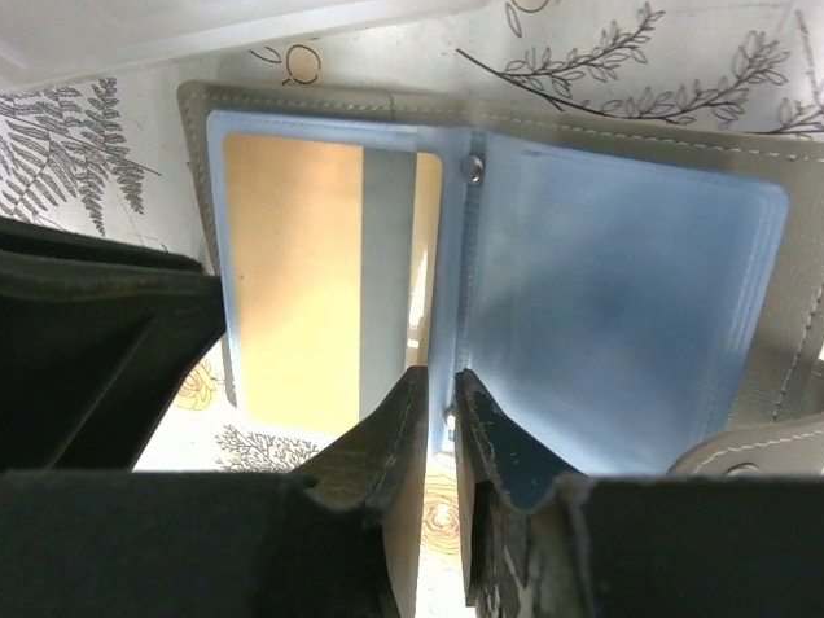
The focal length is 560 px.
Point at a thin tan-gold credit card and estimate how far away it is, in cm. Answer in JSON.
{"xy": [329, 202], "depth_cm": 13.5}
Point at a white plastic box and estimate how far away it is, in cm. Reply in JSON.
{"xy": [23, 42], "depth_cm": 11.6}
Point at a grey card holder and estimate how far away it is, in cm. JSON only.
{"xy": [695, 377], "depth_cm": 11.6}
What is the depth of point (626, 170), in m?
0.112
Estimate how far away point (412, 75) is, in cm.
13.4
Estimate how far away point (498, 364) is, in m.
0.147
